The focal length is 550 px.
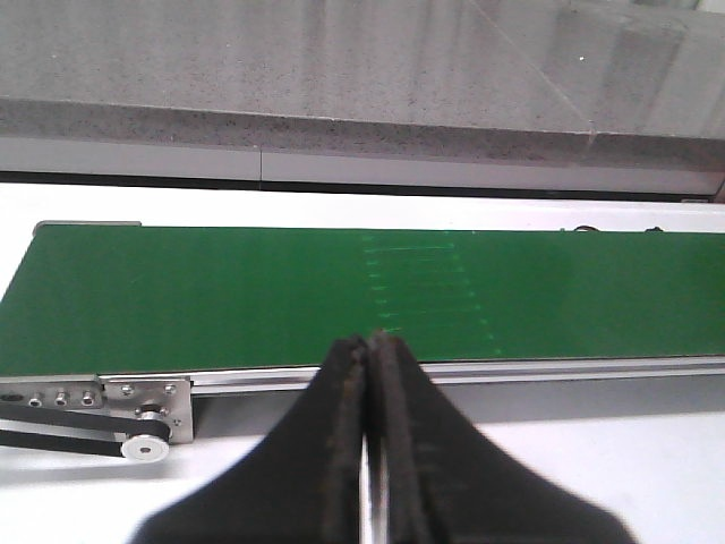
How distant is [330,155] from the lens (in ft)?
2.04

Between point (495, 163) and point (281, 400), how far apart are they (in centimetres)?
38.5

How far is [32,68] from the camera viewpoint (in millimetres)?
586

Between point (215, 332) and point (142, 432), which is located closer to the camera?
point (142, 432)

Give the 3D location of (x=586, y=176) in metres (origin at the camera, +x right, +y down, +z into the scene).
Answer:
(0.273, -0.087, 0.686)

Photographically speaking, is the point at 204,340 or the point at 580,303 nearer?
the point at 204,340

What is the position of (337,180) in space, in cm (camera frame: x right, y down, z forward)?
(-3.1, -7.7, 64.7)

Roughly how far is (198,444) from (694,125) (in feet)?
2.16

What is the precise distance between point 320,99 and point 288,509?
588 millimetres

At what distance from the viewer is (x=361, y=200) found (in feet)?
2.10

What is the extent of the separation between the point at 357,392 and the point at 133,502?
320mm

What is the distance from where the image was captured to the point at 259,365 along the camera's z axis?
0.35 meters

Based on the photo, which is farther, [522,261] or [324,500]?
[522,261]

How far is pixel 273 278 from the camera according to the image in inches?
16.56

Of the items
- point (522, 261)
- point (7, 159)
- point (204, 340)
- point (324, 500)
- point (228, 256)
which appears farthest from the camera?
point (7, 159)

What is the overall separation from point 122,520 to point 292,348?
14.2 cm

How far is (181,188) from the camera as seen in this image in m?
0.63

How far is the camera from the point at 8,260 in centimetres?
50.0

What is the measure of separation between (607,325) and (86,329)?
36.7 centimetres

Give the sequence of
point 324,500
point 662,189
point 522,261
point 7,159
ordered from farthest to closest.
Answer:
point 662,189, point 7,159, point 522,261, point 324,500

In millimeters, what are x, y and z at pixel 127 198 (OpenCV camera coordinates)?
(-249, -51, 590)

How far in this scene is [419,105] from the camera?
63.3 cm

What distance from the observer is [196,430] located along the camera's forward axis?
0.39m
